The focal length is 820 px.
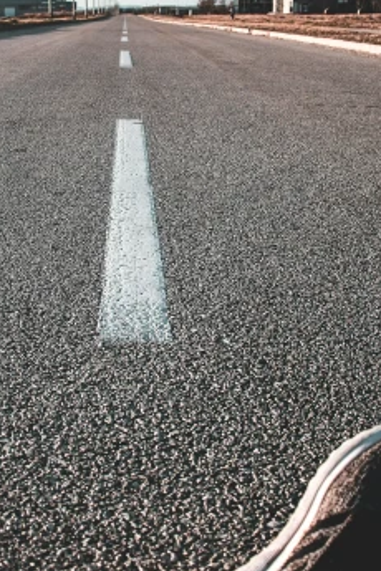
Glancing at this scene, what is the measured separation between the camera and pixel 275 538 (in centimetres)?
144

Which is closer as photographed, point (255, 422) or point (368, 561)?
point (368, 561)

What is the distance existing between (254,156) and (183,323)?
2844 mm

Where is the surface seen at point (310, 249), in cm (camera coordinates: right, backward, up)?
(46, -323, 15)

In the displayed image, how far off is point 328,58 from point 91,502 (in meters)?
14.5

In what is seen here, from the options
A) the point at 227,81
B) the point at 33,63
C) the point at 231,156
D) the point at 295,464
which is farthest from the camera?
the point at 33,63

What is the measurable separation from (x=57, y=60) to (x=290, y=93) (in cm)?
619

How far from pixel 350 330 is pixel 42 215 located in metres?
1.69

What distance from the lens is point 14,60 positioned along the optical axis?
539 inches

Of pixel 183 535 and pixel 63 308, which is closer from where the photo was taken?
pixel 183 535

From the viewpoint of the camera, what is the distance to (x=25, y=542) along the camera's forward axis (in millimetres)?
1487

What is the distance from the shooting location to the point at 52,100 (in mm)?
7976

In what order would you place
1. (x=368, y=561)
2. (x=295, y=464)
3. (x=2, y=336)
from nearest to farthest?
(x=368, y=561)
(x=295, y=464)
(x=2, y=336)

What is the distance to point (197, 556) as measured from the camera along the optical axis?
58.4 inches

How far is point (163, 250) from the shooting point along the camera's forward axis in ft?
10.3

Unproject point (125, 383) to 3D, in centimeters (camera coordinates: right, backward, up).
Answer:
(-17, -207, -24)

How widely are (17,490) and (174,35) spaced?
27.7 m

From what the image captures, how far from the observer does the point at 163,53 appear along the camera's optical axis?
623 inches

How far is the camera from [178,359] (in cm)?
221

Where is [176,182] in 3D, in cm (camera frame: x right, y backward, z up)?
(-8, -434, 55)

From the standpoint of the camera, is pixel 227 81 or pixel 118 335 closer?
pixel 118 335

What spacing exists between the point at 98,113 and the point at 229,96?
1806 mm

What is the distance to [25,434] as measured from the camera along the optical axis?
71.5 inches
